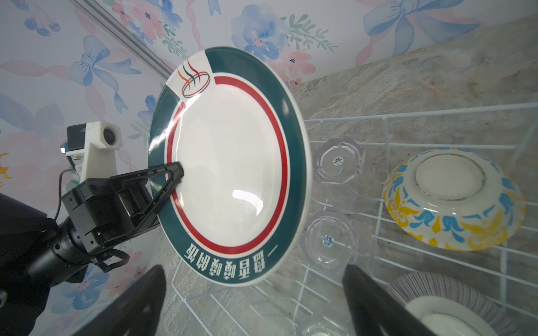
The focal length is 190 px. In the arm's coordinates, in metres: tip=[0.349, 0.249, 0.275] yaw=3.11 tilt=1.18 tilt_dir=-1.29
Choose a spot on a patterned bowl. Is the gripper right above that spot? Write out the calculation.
Patterned bowl: pixel (454, 202)
Spot straight below the gripper: (361, 295)
Offset right in the image ≈ 0.125 m
Offset up in the image ≈ 0.069 m
Image right, in the arm's axes = (cos(yaw), sin(yaw)) = (cos(3.11), sin(3.11)) = (-1.000, 0.032)
Image up, in the arm's axes = (-sin(yaw), cos(yaw)) = (-0.032, -1.000)
Move = offset right · image right + offset up · image up = 0.125 · (-1.000, 0.032) + 0.069 · (-0.032, -1.000) = (-0.127, -0.065) m
Target = tip + move = (0.349, 0.249) + (-0.127, -0.065) = (0.222, 0.184) m
Distance to move = √((-0.127)² + (-0.065)²) = 0.143 m
Lined up (within 0.02 m)? 0.143 ≥ 0.02, so no
